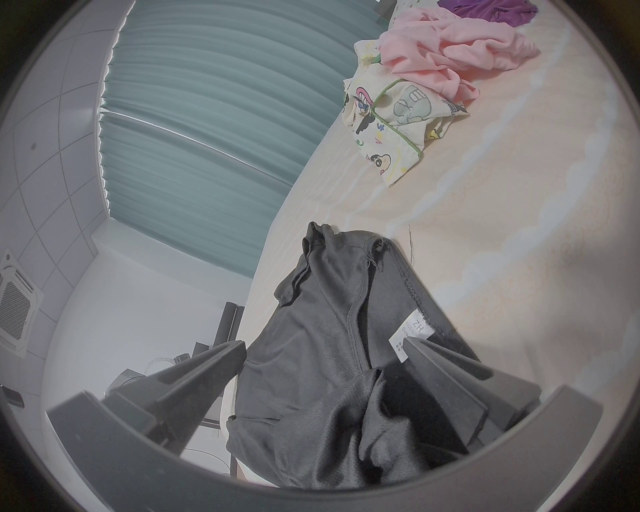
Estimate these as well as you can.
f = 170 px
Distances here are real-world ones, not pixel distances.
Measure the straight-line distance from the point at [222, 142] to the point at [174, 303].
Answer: roughly 1.967 meters
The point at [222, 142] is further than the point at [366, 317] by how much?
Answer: roughly 1.055 meters
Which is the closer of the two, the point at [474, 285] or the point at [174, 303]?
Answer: the point at [474, 285]
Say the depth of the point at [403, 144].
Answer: roughly 0.154 meters
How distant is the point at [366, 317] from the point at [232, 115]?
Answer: roughly 1.660 meters
